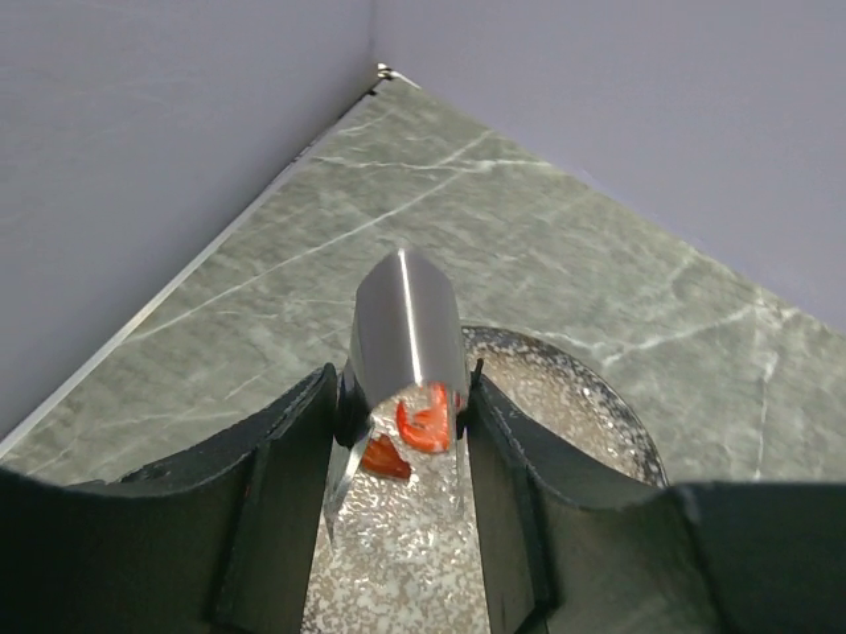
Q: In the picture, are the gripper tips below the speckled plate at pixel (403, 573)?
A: no
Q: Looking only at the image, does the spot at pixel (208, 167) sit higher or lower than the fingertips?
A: higher
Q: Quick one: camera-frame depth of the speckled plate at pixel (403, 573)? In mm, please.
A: 337 millimeters
